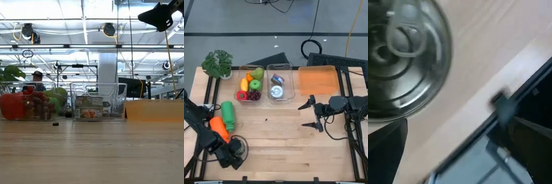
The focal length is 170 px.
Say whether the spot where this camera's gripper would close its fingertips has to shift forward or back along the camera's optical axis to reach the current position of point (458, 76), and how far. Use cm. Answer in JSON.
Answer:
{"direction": "forward", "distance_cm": 3.9}

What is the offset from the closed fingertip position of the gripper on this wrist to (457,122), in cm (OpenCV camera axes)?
(-0.1, 1.1, 6.1)

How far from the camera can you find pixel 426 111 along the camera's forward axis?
0.489 feet

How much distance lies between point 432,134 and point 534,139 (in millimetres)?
102

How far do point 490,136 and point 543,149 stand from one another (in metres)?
0.124

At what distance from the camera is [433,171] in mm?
184

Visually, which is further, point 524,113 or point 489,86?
point 524,113

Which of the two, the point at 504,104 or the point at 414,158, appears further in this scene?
the point at 504,104

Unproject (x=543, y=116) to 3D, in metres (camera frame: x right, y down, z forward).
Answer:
(0.108, 0.033, 0.229)

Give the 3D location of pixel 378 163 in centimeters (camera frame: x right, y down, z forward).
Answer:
(-3.5, 3.1, 6.7)

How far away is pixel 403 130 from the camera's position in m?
0.096

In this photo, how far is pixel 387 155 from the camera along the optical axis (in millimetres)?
75

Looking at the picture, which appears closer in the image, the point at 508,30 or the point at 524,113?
the point at 508,30

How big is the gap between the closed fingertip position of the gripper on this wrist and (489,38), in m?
0.082

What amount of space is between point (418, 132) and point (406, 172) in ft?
0.169

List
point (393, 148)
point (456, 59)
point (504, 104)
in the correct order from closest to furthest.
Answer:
point (393, 148)
point (456, 59)
point (504, 104)

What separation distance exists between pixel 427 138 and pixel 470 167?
8.0 cm

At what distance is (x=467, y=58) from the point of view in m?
0.146

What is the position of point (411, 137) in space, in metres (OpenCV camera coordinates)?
(-0.046, 0.043, 0.153)

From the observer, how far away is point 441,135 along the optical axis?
0.168 meters

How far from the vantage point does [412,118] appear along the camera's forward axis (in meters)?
0.146

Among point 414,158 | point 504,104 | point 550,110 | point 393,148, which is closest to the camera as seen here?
point 393,148

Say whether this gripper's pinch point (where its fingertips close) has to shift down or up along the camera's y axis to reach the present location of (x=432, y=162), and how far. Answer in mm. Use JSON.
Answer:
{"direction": "down", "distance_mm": 57}

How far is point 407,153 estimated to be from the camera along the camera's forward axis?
0.519 feet

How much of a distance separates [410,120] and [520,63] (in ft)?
0.402

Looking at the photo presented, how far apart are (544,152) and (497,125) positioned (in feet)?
0.393

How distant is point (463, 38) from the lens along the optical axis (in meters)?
0.137
